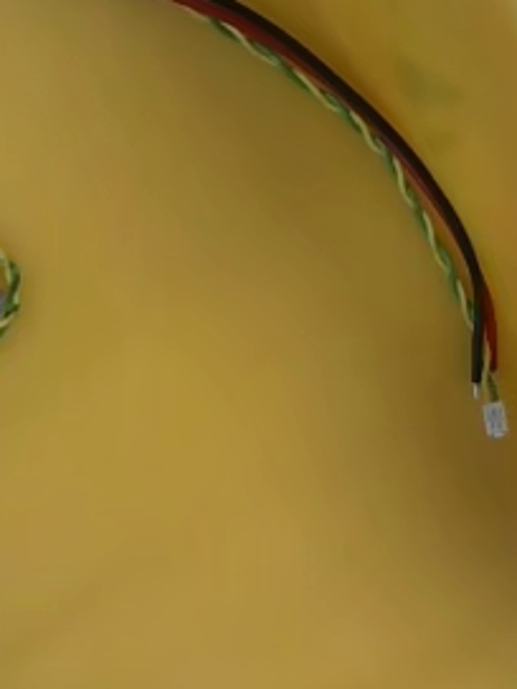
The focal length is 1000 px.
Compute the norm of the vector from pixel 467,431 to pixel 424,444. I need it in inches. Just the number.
0.3
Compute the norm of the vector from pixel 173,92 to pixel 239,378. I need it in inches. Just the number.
2.0
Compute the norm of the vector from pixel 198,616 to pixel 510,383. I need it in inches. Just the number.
2.9
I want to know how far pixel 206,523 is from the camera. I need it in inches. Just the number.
7.4
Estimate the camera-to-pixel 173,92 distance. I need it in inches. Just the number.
6.8
